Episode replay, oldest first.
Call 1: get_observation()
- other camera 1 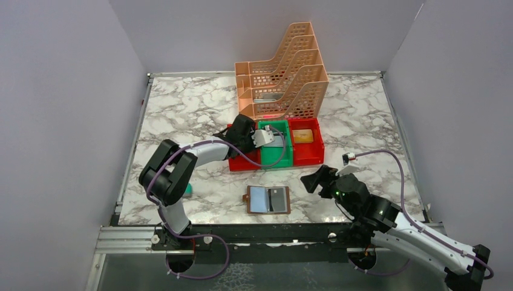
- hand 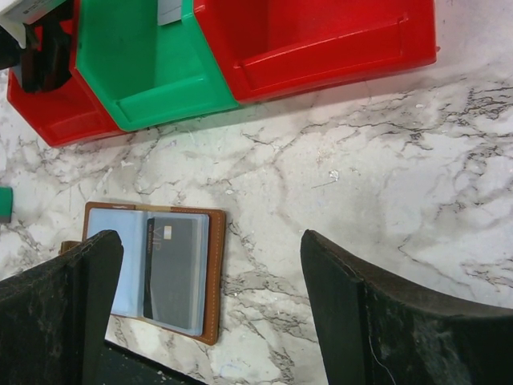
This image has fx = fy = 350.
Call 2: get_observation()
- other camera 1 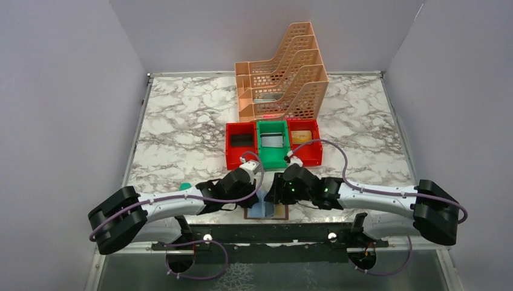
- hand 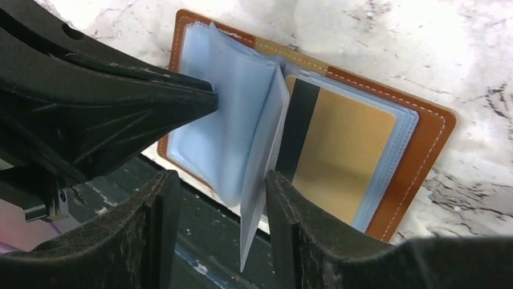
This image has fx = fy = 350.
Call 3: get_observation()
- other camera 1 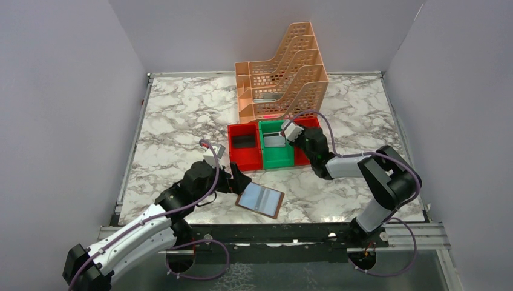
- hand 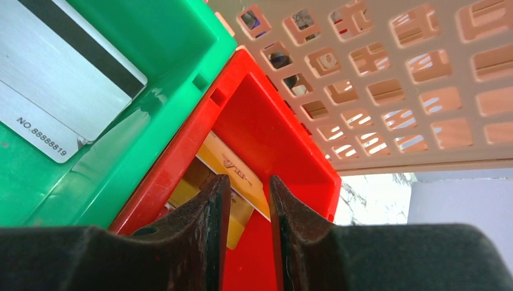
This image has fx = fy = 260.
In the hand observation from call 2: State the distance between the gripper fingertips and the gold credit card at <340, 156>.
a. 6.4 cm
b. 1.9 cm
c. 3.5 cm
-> a. 6.4 cm
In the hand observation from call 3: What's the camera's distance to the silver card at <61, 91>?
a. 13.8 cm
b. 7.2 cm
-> a. 13.8 cm
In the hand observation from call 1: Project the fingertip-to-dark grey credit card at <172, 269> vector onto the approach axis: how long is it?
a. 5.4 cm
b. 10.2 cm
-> a. 5.4 cm
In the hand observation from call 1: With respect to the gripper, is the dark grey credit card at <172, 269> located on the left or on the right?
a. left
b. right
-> a. left
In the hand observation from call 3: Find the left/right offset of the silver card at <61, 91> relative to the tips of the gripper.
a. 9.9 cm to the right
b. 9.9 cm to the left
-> b. 9.9 cm to the left
